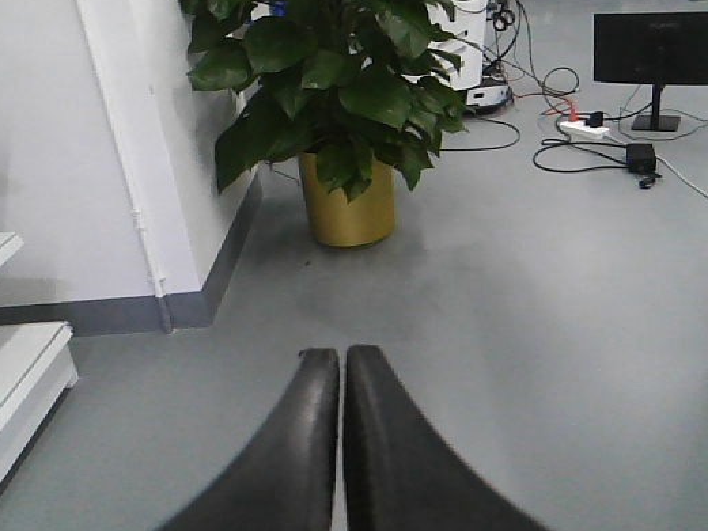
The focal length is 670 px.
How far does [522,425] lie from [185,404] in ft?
2.557

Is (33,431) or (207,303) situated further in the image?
(207,303)

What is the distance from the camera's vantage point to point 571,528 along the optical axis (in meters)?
1.243

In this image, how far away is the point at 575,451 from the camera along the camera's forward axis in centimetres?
139.1

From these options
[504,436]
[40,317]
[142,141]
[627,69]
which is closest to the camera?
[504,436]

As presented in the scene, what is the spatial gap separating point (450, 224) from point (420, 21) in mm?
804

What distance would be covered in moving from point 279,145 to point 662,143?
5.780 feet

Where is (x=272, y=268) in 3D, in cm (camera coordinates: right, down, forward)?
(-26.5, 0.9, 217.9)

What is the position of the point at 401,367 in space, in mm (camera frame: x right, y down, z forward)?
(117, 251, 1669)

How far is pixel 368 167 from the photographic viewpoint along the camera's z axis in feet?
6.371

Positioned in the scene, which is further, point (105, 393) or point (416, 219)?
point (416, 219)

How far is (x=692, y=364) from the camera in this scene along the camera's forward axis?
1587mm

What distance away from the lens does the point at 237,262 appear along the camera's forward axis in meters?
2.247

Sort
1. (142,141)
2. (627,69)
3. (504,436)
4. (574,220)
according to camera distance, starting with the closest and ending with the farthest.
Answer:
(504,436) → (142,141) → (574,220) → (627,69)

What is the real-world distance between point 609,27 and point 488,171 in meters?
0.822

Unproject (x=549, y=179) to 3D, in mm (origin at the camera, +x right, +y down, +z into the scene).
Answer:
(757, -332, 2602)

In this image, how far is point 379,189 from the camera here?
2.163 meters

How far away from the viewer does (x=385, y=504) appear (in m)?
0.072

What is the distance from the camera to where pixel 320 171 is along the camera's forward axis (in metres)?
1.939

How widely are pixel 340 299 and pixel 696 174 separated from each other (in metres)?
1.480

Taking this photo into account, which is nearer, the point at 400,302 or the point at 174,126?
the point at 174,126

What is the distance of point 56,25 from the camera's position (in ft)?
4.846

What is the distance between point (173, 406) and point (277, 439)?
1.621 meters
